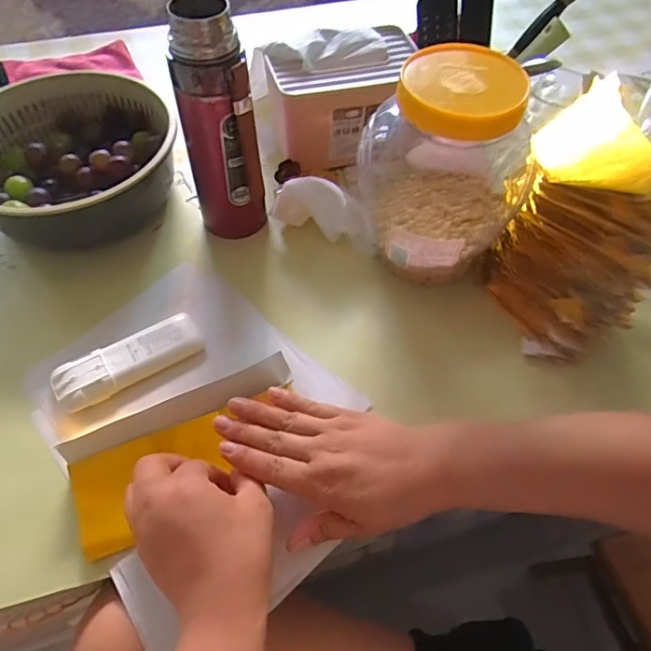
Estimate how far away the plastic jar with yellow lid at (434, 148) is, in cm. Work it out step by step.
Edge pixels: (445, 43), (445, 281)
Real size ≈ 21.1 cm
Size in pixels = 281 - 43 = 238 px
Focal length ≈ 520 px
Distance = focal length · real size / size in pixels = 520 · 21.1 / 238 = 46.1 cm
